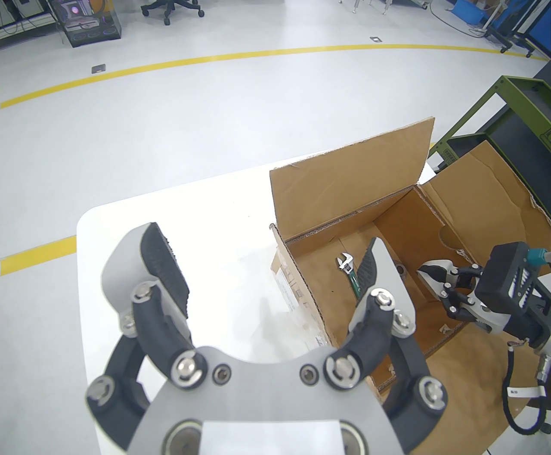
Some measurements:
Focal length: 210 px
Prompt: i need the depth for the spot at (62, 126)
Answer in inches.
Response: The camera is 52.6 inches from the spot at (62, 126).

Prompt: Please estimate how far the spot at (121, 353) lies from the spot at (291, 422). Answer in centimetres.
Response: approx 6.9 centimetres

